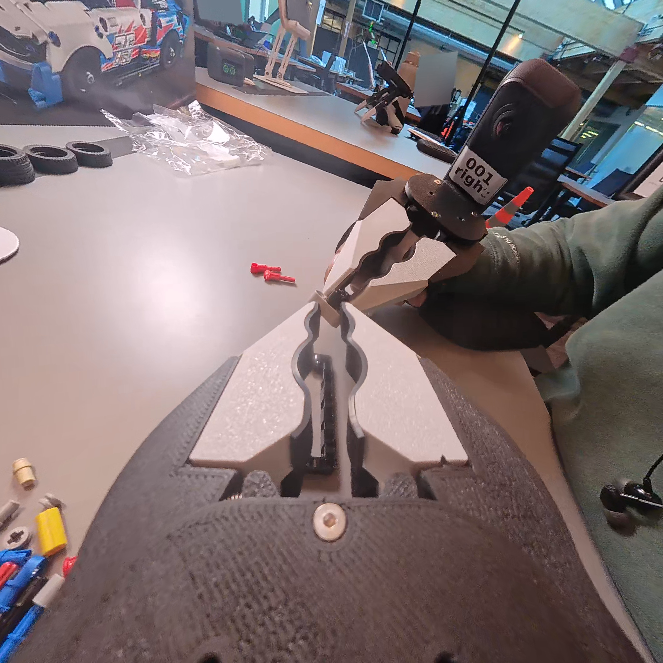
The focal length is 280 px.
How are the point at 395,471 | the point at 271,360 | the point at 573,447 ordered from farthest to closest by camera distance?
the point at 573,447 → the point at 271,360 → the point at 395,471

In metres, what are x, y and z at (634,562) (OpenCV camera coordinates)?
(0.177, 0.135, 0.162)

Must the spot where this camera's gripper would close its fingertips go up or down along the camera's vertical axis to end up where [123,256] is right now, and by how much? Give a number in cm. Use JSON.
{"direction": "up", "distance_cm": 5.3}

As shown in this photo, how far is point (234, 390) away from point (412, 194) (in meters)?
0.195

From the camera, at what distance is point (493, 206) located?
2986 millimetres

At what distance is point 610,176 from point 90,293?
544.1 centimetres

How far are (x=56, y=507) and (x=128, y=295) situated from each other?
5.88 inches

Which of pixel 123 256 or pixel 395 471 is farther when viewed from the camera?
pixel 123 256

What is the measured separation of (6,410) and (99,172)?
0.323 m

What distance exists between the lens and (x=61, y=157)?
12.69 inches

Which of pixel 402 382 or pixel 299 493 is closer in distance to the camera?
pixel 402 382

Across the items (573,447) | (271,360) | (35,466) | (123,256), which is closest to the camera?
(271,360)

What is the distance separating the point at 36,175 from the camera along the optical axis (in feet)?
0.964

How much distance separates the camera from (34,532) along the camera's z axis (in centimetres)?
11.6

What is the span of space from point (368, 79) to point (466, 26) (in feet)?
6.455

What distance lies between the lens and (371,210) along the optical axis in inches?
7.65

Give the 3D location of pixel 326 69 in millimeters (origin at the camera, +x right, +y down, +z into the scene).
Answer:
(-68, -3801, 4042)

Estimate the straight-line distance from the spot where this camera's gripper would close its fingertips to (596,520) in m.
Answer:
0.230

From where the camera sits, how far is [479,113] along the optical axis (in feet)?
14.689

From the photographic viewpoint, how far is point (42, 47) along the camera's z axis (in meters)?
0.343

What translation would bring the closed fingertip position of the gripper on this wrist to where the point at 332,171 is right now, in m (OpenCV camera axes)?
(0.002, -0.351, 0.484)

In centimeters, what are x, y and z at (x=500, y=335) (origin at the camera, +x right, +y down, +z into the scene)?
(18.7, 0.4, 30.7)

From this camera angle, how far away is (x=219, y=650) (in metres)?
0.037

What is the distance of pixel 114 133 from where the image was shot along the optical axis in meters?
0.431

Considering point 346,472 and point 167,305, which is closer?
point 346,472

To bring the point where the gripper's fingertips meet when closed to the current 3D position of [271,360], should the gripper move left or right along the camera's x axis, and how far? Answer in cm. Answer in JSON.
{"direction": "left", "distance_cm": 2.0}

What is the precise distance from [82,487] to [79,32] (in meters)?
0.559
